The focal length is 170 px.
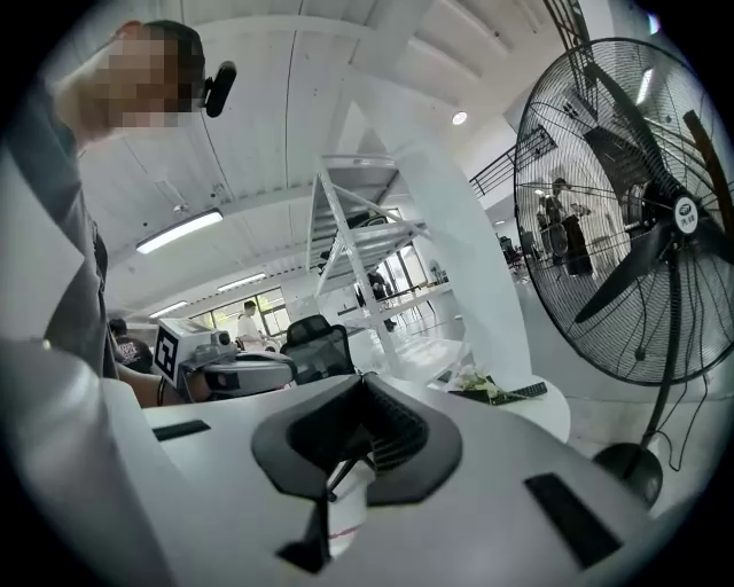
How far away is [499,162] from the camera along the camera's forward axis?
3.605 metres

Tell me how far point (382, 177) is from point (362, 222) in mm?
382

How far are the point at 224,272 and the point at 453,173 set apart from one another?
440.0 cm

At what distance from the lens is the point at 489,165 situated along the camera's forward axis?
3805 mm

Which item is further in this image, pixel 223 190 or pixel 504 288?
pixel 223 190

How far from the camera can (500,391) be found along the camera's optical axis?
41.4 centimetres

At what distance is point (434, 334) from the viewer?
256.6 cm

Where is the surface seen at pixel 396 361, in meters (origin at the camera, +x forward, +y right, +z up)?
(0.709, 0.119, -0.308)

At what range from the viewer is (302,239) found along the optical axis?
3.610 metres

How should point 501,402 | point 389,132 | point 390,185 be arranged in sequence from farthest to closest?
point 390,185 > point 389,132 > point 501,402

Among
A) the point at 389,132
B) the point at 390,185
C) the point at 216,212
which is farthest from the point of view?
the point at 216,212

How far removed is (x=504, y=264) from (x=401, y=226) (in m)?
0.565

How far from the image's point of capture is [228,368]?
5.51 inches

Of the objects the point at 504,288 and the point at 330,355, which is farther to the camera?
the point at 330,355

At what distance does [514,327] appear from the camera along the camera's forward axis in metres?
0.700

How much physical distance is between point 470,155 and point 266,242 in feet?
19.978

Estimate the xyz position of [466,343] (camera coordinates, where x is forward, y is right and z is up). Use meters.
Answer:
(0.892, 0.558, -0.304)

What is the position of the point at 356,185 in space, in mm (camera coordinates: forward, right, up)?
(1060, -84, 710)

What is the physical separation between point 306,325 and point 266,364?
116.1 centimetres

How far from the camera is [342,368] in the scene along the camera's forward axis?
1.202 m

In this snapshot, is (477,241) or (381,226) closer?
(477,241)

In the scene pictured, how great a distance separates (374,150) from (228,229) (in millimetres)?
2430

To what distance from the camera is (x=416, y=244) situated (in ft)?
17.782
